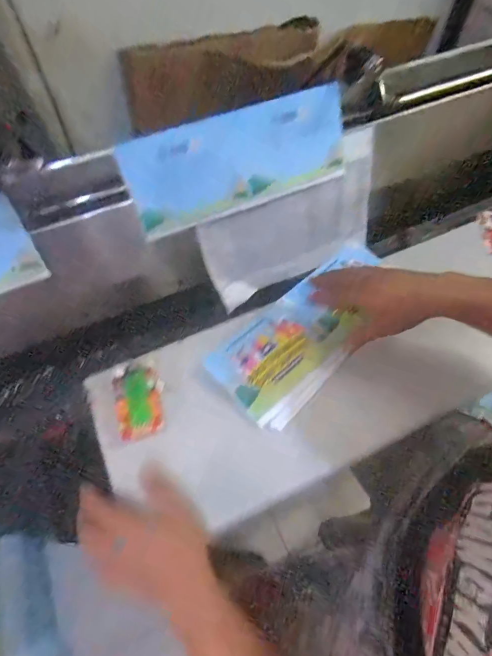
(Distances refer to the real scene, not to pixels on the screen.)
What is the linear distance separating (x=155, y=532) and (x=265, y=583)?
195 millimetres

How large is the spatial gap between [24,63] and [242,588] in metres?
0.984

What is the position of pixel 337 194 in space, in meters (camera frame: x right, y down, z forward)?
(0.149, -0.217, 0.605)

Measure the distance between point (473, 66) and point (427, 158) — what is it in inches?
5.32

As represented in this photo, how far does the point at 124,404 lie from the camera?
461 mm

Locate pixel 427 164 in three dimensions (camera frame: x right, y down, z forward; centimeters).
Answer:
(32.9, -29.5, 67.0)

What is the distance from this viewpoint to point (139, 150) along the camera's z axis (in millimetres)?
454

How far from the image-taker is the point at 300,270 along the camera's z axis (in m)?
0.668

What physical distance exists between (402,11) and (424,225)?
0.442 meters

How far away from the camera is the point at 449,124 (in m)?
0.624

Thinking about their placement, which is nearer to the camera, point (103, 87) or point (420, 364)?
point (420, 364)

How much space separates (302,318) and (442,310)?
0.176 m

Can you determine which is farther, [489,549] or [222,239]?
[222,239]

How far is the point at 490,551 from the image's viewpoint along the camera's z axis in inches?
11.79

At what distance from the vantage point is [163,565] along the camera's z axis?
1.203 ft

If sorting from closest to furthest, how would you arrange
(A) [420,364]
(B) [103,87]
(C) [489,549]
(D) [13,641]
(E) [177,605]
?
(C) [489,549], (E) [177,605], (A) [420,364], (D) [13,641], (B) [103,87]

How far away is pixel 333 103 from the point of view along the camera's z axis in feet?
1.678

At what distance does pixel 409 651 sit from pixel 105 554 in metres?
0.369

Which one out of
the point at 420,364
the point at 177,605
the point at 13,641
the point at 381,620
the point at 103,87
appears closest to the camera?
the point at 177,605

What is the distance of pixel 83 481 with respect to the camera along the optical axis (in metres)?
0.673

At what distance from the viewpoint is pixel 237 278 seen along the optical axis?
2.001 ft

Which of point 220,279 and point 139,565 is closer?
point 139,565

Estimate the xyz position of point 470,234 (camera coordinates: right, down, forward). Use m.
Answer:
(0.373, -0.154, 0.610)
